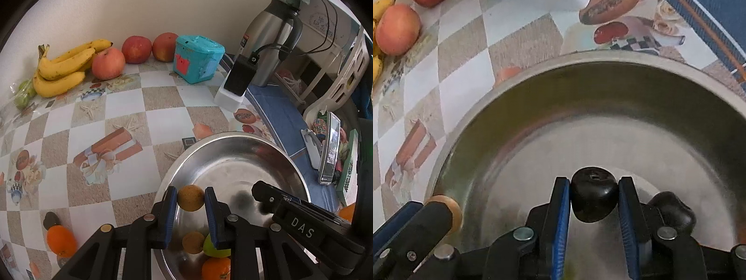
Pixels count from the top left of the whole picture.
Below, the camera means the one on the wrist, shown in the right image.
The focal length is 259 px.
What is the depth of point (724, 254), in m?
0.071
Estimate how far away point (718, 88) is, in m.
0.116
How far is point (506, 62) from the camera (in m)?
0.209
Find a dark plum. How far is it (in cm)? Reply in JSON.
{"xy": [593, 198], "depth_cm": 11.3}
